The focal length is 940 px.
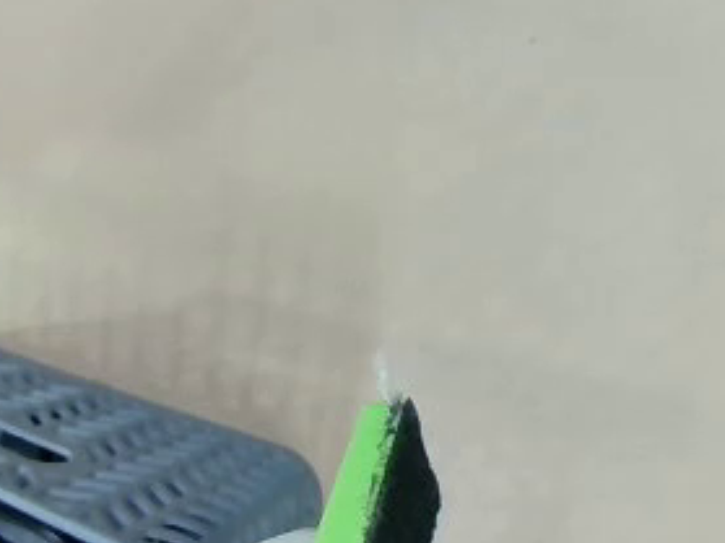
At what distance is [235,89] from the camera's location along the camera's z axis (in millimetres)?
352

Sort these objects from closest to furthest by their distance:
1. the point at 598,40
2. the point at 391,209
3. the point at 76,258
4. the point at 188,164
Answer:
1. the point at 598,40
2. the point at 391,209
3. the point at 188,164
4. the point at 76,258

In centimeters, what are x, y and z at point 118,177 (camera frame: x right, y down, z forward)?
(-10.0, -3.6, 37.4)

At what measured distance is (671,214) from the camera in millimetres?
302

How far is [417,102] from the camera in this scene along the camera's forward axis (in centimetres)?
32.8

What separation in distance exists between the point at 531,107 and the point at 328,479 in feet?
0.519

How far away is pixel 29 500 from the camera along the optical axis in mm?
249

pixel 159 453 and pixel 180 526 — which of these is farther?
pixel 159 453

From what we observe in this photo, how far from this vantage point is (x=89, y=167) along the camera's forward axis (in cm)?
37.8

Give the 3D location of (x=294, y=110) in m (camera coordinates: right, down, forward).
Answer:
(-0.026, -0.058, 0.344)

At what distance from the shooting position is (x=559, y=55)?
0.309 meters

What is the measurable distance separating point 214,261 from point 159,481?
3.83 inches

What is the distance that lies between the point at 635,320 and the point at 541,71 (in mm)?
91

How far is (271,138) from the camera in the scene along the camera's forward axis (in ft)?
1.143

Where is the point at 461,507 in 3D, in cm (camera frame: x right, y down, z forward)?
(3.4, 8.7, 33.8)

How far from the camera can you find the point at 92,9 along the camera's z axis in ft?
1.219

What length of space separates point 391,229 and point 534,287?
0.180 ft

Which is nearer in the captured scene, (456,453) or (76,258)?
(456,453)

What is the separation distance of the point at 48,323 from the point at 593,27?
10.03 inches

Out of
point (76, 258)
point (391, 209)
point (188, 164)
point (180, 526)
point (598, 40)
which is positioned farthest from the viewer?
point (76, 258)

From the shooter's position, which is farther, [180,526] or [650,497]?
[650,497]

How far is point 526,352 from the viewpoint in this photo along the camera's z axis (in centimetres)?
32.4

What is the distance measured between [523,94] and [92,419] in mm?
196
